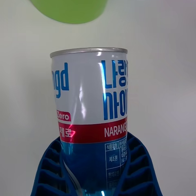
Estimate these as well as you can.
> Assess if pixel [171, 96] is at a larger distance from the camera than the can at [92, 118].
yes
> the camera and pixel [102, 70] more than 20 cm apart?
no
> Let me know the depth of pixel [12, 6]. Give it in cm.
From where the picture was taken, pixel [12, 6] is about 26.9 cm away.
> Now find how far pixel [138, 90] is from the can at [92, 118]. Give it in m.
From the can at [92, 118] to pixel [138, 90] it is 0.191 m.
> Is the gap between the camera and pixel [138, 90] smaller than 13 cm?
no
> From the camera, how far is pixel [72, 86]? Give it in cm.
Seen from the camera, pixel [72, 86] lies at a depth of 9.0 cm.
